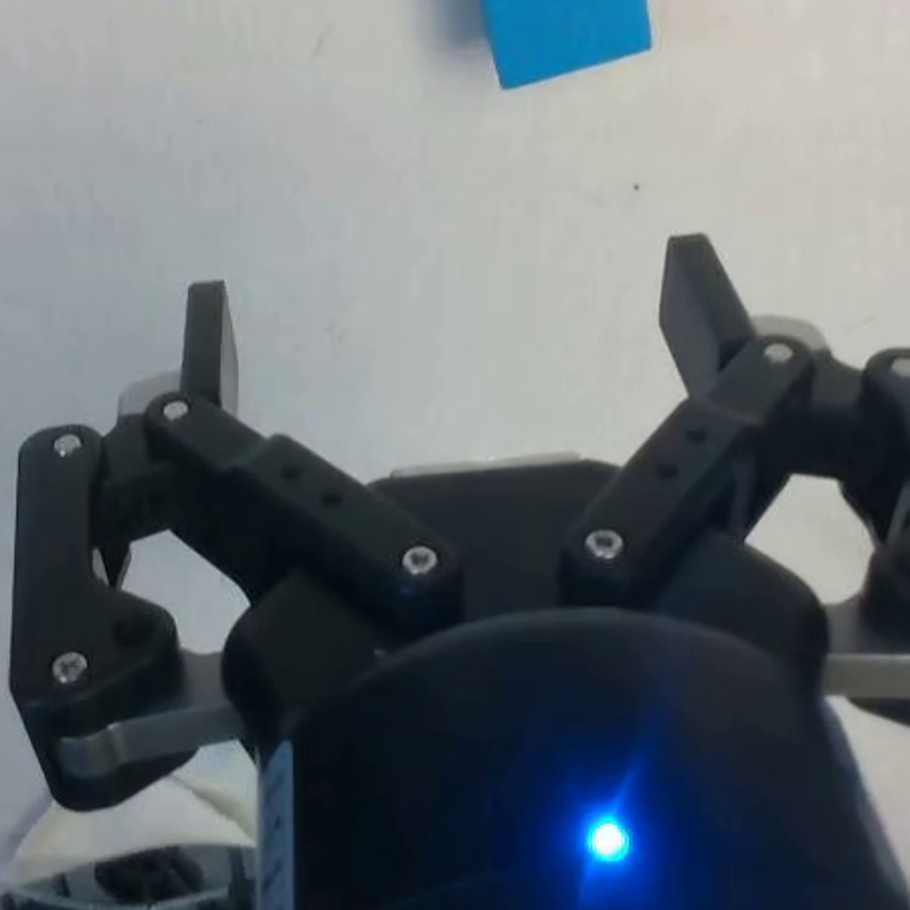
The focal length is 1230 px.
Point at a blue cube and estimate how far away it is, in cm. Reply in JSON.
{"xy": [563, 15], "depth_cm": 39.5}
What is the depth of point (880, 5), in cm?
44.4
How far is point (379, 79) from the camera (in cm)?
46.6
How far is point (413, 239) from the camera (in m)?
0.509
